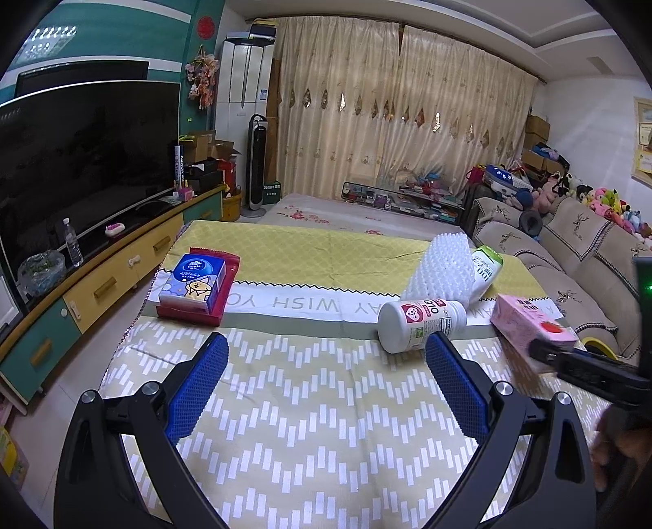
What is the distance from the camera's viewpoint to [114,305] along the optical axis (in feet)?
3.444

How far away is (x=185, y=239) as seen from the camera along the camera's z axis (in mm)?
304

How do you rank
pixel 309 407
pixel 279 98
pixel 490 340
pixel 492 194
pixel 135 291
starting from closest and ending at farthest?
1. pixel 309 407
2. pixel 490 340
3. pixel 135 291
4. pixel 492 194
5. pixel 279 98

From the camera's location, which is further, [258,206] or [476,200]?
[258,206]

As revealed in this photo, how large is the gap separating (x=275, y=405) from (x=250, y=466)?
52 millimetres

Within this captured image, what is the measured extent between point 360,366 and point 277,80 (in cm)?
290.2

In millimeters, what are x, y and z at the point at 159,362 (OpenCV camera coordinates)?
(-138, 80, 167)

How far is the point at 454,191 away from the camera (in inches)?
97.04

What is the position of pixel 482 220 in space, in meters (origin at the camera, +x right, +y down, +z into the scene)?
(1.361, -0.411, 1.802)

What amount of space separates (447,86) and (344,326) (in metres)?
2.909

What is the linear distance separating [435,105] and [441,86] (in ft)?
0.812

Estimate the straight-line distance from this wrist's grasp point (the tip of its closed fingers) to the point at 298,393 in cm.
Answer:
7.6

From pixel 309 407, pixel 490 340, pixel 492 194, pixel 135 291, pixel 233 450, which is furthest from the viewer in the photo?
pixel 492 194

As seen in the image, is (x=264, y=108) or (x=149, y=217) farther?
(x=264, y=108)

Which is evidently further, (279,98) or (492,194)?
(279,98)

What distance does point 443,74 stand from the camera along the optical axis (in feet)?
6.020

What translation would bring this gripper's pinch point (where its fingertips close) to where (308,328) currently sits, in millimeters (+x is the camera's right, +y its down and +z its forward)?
(-14, 22, 101)

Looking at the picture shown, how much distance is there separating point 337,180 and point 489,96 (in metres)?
2.097

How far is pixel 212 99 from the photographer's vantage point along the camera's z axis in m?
1.754

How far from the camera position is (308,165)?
2640 mm

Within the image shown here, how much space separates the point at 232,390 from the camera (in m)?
0.166

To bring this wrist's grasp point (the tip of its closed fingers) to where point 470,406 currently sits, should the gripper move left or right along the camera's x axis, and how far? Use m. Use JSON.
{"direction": "right", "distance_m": 0.049}

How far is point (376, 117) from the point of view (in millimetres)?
2322

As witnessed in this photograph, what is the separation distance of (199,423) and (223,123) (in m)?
2.506

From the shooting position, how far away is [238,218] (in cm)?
222.0

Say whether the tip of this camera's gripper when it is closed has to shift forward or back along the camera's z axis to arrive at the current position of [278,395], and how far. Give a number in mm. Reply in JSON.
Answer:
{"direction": "forward", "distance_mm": 38}

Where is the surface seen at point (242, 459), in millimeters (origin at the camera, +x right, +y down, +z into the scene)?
(-52, 124, 121)
